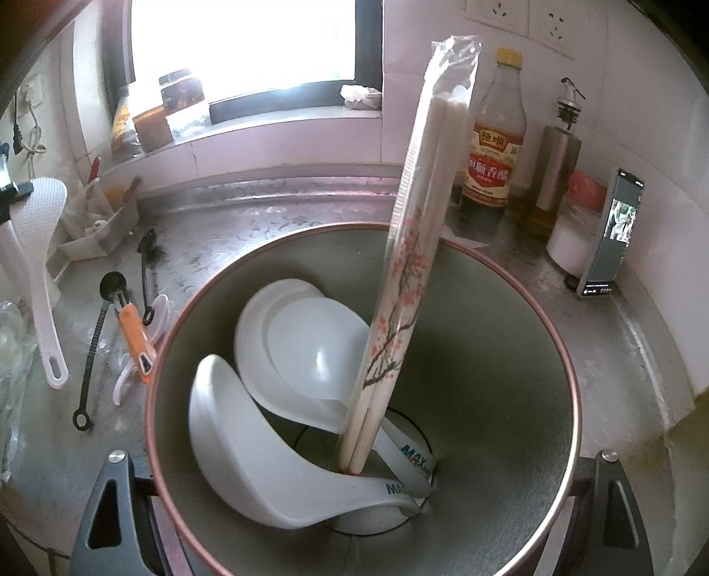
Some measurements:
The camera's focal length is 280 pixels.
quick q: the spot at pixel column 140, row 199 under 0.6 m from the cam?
Yes
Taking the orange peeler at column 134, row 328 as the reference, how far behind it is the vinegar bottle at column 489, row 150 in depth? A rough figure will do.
My estimate is 0.07 m.
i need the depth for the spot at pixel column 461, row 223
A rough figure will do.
Roughly 0.34 m from the viewpoint.
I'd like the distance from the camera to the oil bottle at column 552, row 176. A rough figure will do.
Maybe 0.27 m.
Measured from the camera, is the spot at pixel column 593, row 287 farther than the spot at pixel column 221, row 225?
No
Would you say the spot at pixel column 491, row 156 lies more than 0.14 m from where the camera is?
Yes
